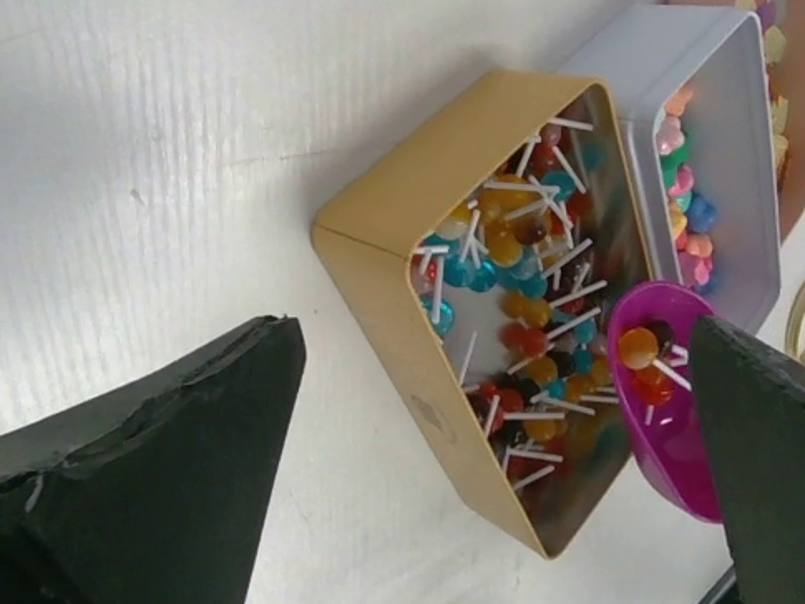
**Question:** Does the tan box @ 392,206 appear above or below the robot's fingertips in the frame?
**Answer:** Above

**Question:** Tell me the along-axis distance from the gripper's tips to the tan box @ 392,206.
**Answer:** 7.9 centimeters

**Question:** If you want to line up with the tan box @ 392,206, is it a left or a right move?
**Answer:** Left

